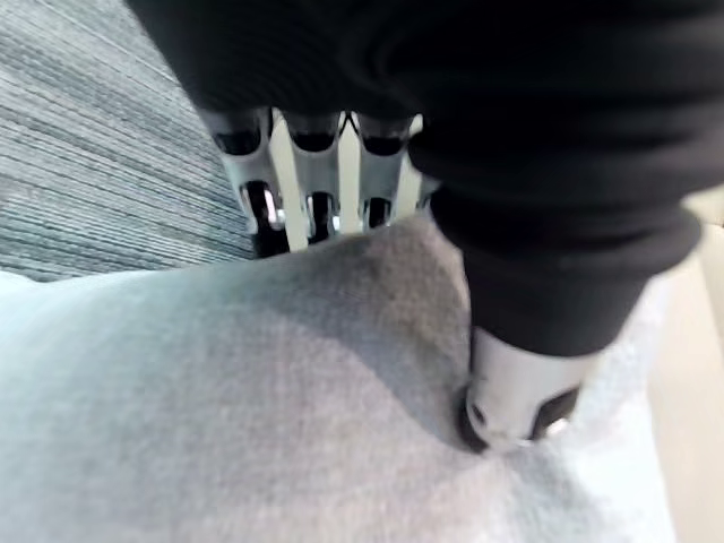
From the camera, how far is the spot at (181, 519)? -> 77 mm
More than 100 mm between the camera and the spot at (477, 318)? Answer yes or no. -> no
How far is the spot at (494, 462) from me, looking through this camera? -> 105 mm
Tell me the distance between the camera and the spot at (361, 514). -> 89 mm
What's the spatial distance between the spot at (494, 462) and the spot at (361, 514)? -> 44 mm
Between the spot at (394, 101) and the spot at (371, 222), which is nearer the lens? -> the spot at (394, 101)
